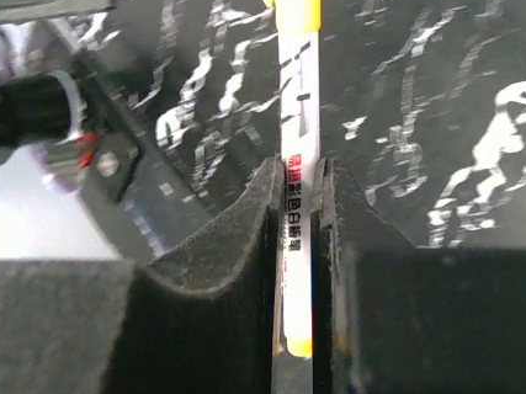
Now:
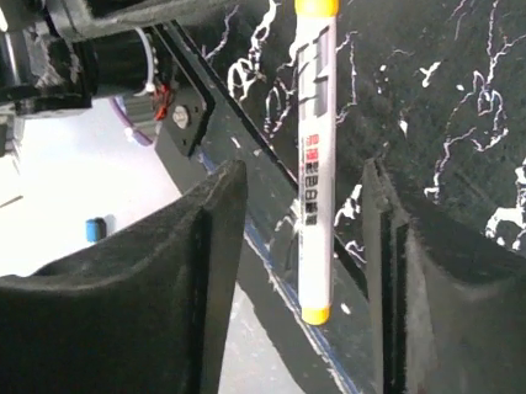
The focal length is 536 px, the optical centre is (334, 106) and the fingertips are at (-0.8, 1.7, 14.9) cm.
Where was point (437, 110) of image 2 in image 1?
[360, 160]
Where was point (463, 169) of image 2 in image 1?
[387, 212]
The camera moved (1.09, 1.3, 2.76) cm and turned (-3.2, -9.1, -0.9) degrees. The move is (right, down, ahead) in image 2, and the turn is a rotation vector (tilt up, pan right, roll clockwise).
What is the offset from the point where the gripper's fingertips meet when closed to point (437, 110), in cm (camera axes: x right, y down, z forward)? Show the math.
Same point in image 1: (360, 160)
Lens distortion: small
Without the rotation = (360, 160) rotated by (3.2, 9.1, 0.9) degrees = (446, 132)
Disparity in y = 132 − 110 = 22 px
Pixels from centre = 132 − 106 = 26 px
Depth = (focal length × move down − pixels from centre × move ahead) ÷ disparity = (536 × 1.3 − 26 × 2.76) ÷ 22 = (696.8 − 71.76) ÷ 22 = 625.04 ÷ 22 = 28.4 cm
Right of the camera = (x − centre x) × depth ÷ focal length = (437 − 334) × 28.4 ÷ 536 = 5.5 cm
Down from the camera = (y − centre y) × depth ÷ focal length = (110 − 106) × 28.4 ÷ 536 = 0.2 cm
Offset = (right, down, depth) − fingertips = (5.5, 0.2, 28.4) − (-0.8, 1.7, 14.9) = (6.3, -1.5, 13.5) cm
Between the fingers? no
